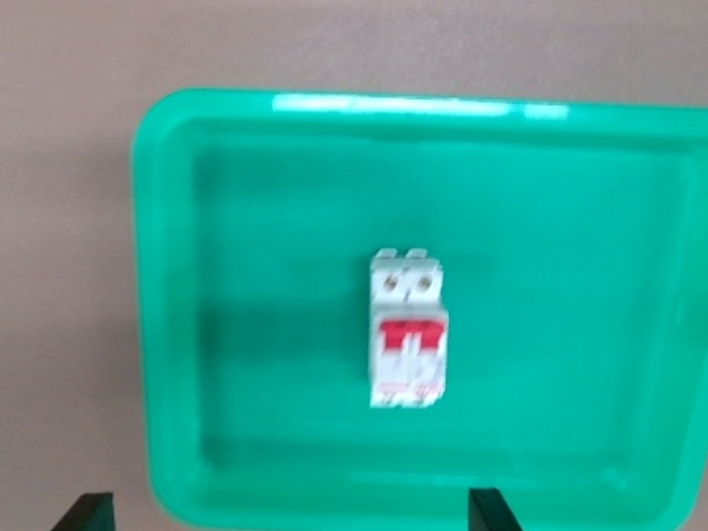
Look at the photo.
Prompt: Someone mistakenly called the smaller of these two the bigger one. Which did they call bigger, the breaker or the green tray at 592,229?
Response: the breaker

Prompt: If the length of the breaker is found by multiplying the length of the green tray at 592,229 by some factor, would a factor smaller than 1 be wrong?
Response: no

